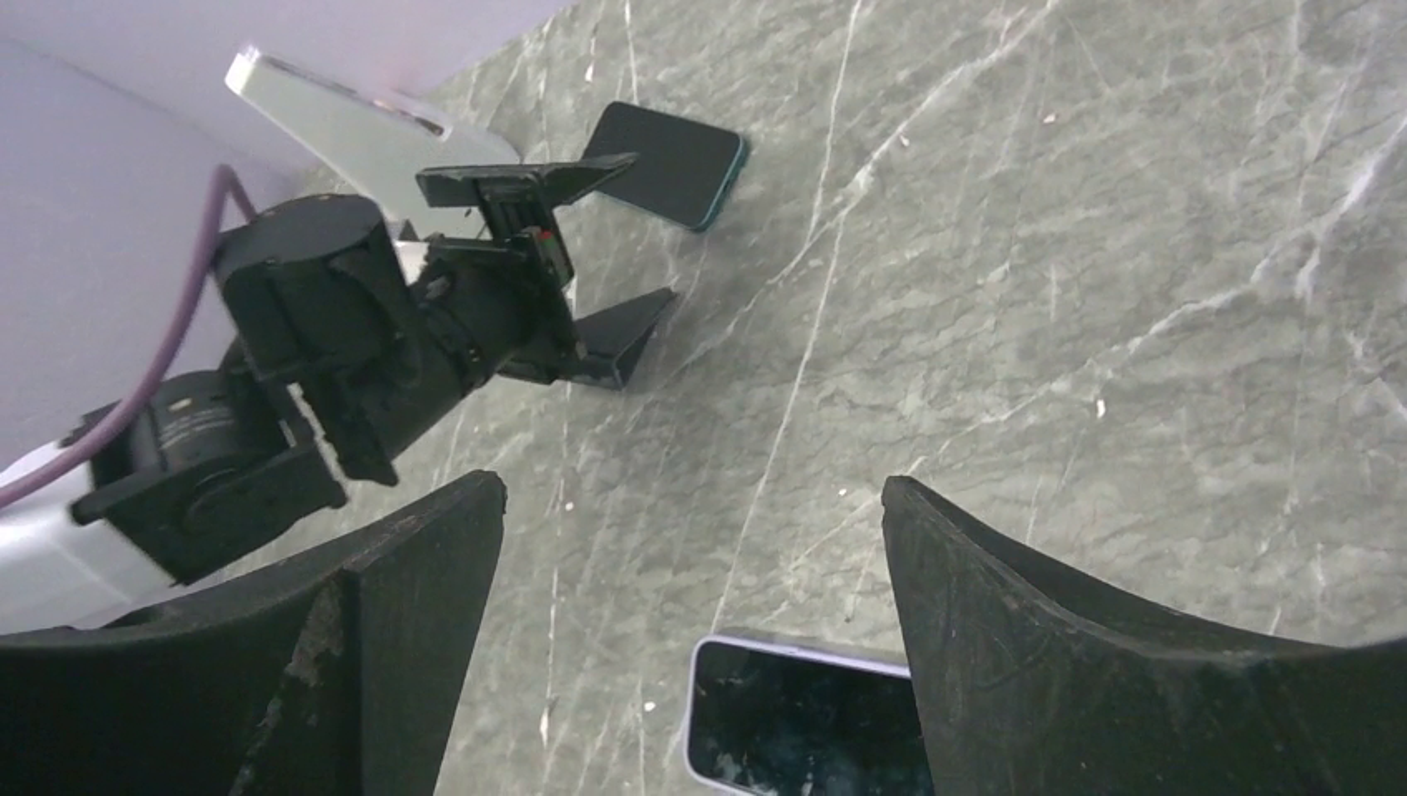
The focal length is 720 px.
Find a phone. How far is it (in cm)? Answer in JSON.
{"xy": [676, 183], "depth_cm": 49.6}
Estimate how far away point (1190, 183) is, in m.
0.32
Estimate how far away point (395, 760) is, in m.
0.10
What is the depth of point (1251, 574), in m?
0.28
